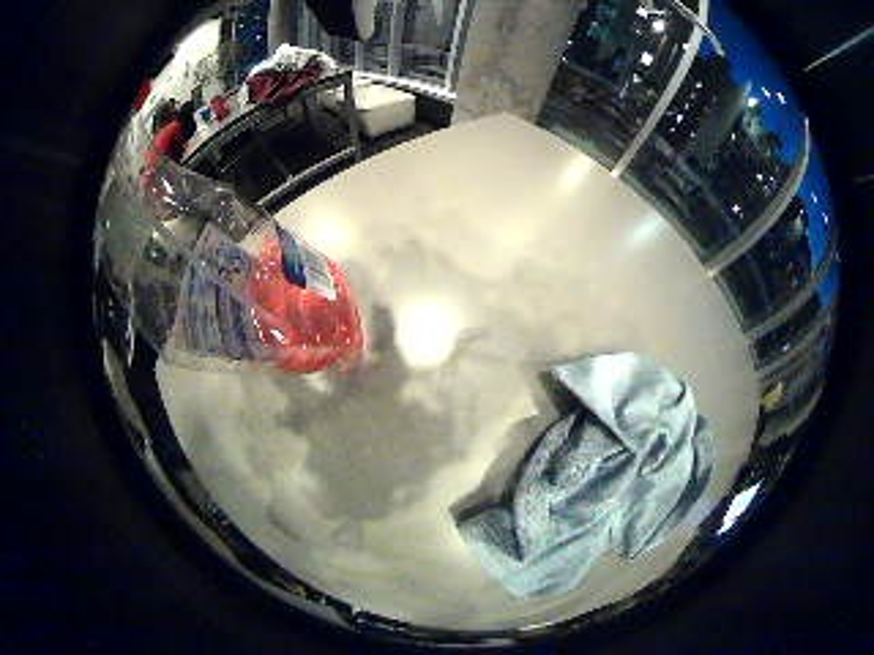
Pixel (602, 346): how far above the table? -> Its height is 0.0 centimetres.
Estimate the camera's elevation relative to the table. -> It's 18.1 centimetres up.
